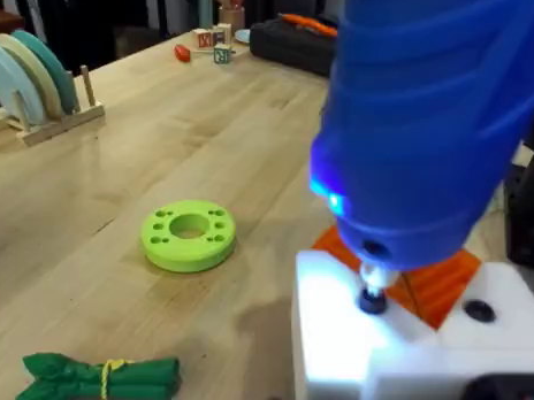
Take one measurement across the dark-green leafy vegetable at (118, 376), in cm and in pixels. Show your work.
Real span ~ 9.3 cm
Edge pixels: (32, 376), (180, 376)
Span in the image = 180 - 32 = 148 px
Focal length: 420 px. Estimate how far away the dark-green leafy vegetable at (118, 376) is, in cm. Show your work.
Distance from the camera = focal length * real span / span in the image = 420 * 9.3 / 148 = 26.4 cm
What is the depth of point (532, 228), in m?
0.426
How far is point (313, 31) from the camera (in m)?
0.836
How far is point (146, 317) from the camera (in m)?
0.337
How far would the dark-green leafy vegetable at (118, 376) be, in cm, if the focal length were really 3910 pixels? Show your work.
Distance from the camera = focal length * real span / span in the image = 3910 * 9.3 / 148 = 245.7 cm
